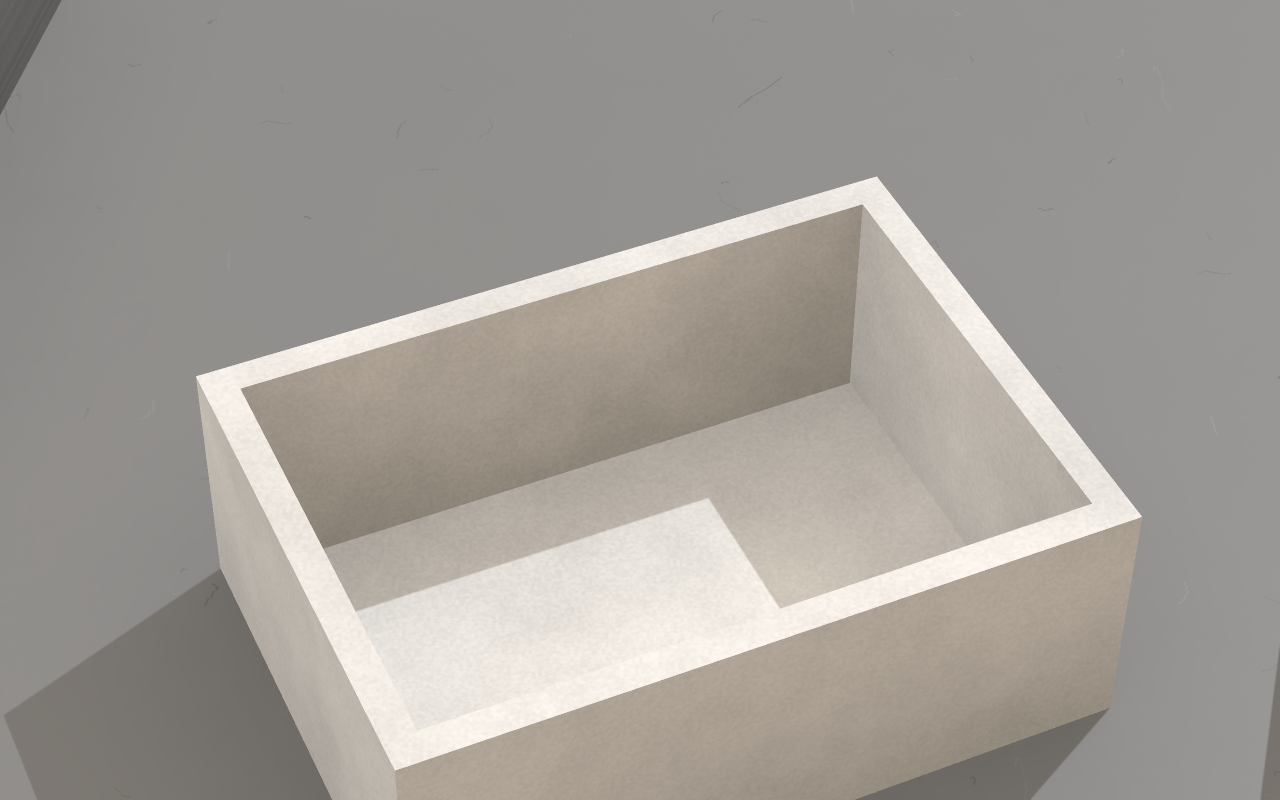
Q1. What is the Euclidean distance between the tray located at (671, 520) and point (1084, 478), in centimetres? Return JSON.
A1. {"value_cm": 8}

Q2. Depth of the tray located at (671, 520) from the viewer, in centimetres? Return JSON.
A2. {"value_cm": 54}

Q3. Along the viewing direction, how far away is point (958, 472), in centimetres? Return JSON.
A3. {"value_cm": 53}

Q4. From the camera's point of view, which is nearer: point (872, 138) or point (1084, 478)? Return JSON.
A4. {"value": "point (1084, 478)"}

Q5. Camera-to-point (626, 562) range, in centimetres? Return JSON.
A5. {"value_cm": 53}

